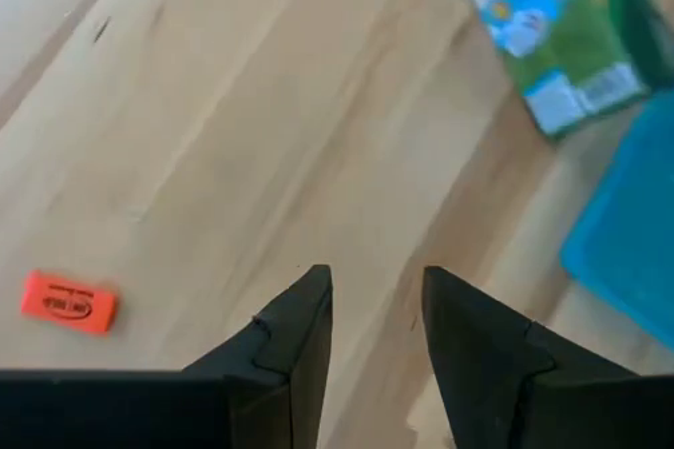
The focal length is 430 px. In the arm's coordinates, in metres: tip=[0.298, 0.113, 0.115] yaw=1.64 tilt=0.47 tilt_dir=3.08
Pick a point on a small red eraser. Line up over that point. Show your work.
Small red eraser: pixel (64, 301)
Spot straight below the gripper: (348, 275)
Error right in the picture ≈ -0.150 m
Error up in the picture ≈ -0.014 m
Picture right, in the arm's axes = (cos(yaw), sin(yaw)) = (cos(1.64), sin(1.64)) = (-0.069, 0.998)
Picture up, in the arm's axes = (-sin(yaw), cos(yaw)) = (-0.998, -0.069)
Move = error right × picture right + error up × picture up = -0.150 × (-0.069, 0.998) + (-0.014) × (-0.998, -0.069) = (0.024, -0.149) m
Goal = tip + move = (0.298, 0.113) + (0.024, -0.149) = (0.322, -0.036) m
Length of the move = √(0.024² + (-0.149)²) = 0.151 m
Lined up before the move (within 0.02 m)? 0.151 ≥ 0.02, so no
